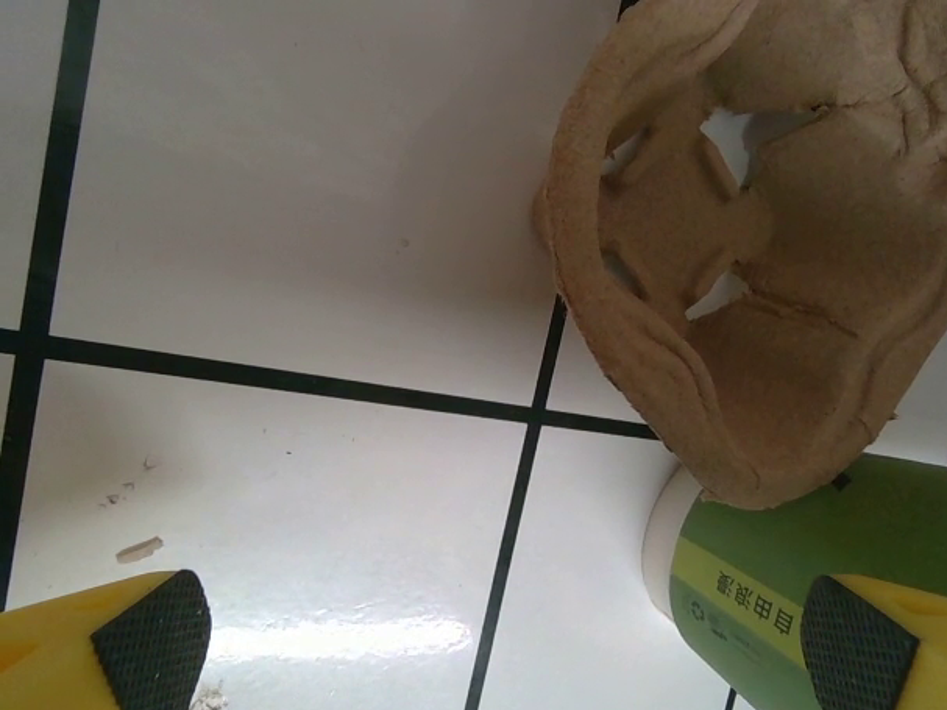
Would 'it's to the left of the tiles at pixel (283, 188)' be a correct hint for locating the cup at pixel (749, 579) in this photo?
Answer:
No.
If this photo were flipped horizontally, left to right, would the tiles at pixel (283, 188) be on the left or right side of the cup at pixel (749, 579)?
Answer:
Right.
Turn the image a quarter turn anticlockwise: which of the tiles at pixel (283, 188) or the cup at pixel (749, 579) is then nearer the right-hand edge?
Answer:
The cup.
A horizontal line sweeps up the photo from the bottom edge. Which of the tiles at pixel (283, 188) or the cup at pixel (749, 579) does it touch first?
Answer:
The cup.
